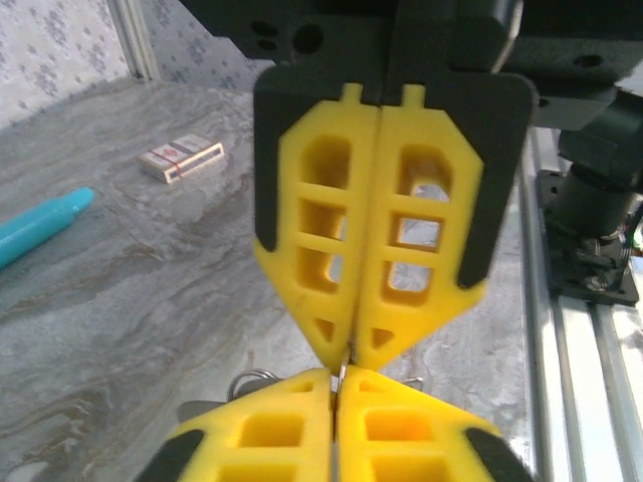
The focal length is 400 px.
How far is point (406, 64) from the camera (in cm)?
6.9
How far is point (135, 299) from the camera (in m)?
0.337
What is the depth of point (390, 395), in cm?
7.5
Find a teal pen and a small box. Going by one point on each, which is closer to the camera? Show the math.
Teal pen: pixel (25, 231), depth ~ 36.8 cm
Small box: pixel (171, 161), depth ~ 47.1 cm
Depths: 36.8 < 47.1
Closer to the camera: teal pen
